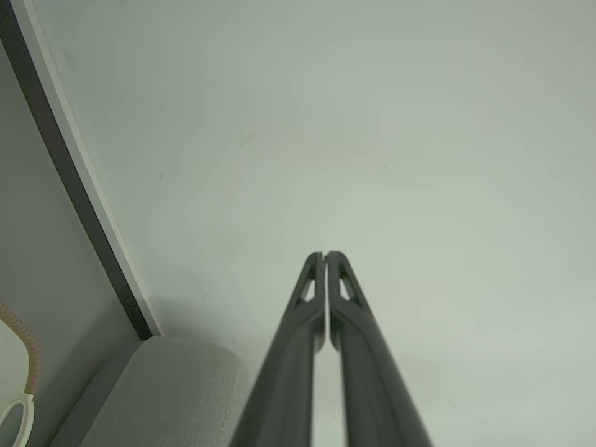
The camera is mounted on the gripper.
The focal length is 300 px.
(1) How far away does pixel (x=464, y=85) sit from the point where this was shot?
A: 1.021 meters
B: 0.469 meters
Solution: B
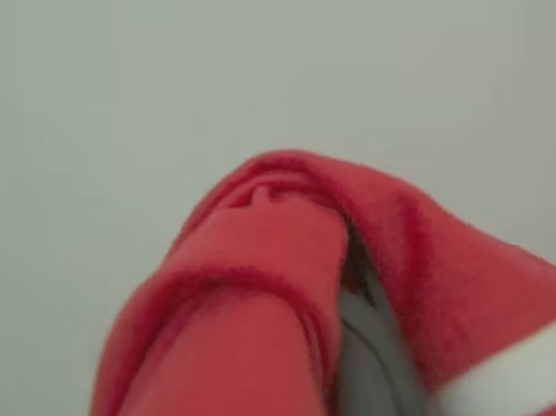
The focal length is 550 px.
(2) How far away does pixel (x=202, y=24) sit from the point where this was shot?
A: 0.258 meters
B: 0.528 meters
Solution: B
